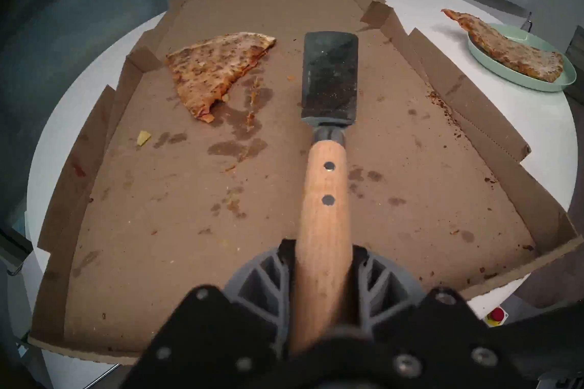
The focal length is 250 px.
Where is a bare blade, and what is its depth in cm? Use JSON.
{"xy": [330, 77], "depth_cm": 20.6}
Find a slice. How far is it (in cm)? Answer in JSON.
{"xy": [205, 68], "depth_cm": 33.1}
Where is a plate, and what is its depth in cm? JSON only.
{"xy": [513, 33], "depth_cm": 37.7}
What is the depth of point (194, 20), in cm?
48.9
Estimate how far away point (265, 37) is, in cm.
37.2
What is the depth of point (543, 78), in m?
0.283
